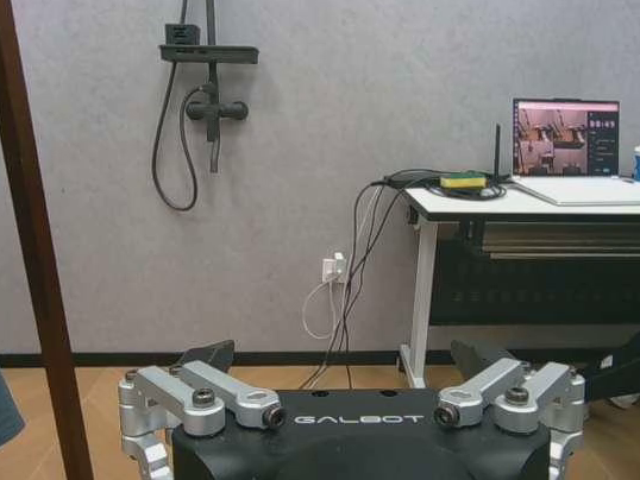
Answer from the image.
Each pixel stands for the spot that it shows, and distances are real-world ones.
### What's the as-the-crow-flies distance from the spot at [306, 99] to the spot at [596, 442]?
about 4.4 ft

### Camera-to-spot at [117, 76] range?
about 4.1 ft

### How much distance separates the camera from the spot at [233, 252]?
about 4.8 ft

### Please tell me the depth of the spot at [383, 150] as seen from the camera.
about 4.6 ft

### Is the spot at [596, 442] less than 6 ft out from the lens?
yes

